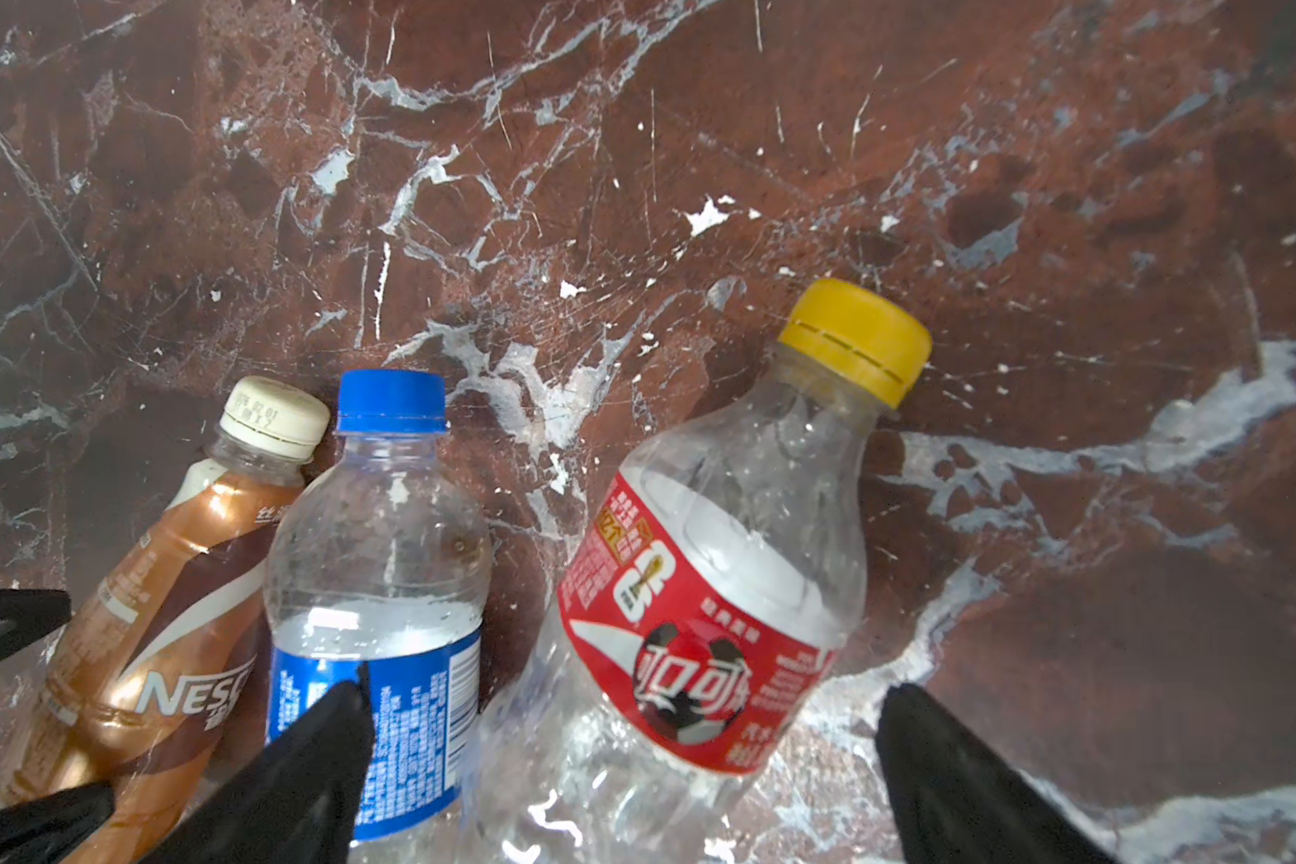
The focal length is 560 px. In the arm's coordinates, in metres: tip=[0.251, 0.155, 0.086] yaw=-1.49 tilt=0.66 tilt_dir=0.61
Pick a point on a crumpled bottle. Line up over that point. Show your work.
Crumpled bottle: at (713, 602)
Going straight down, the gripper lands at: (643, 668)
Offset right in the image ≈ 0.014 m
Offset up in the image ≈ 0.013 m
Image right, in the arm's axes = (cos(yaw), sin(yaw)) = (cos(-1.49), sin(-1.49)) = (0.081, -0.997)
Image up, in the arm's axes = (-sin(yaw), cos(yaw)) = (0.997, 0.081)
Move = offset right × image right + offset up × image up = 0.014 × (0.081, -0.997) + 0.013 × (0.997, 0.081) = (0.014, -0.013) m
Target = tip + move = (0.251, 0.155) + (0.014, -0.013) = (0.265, 0.142) m
Length of the move = √(0.014² + (-0.013)²) = 0.019 m
Lined up before moving (within 0.02 m)? 0.019 < 0.02, so yes
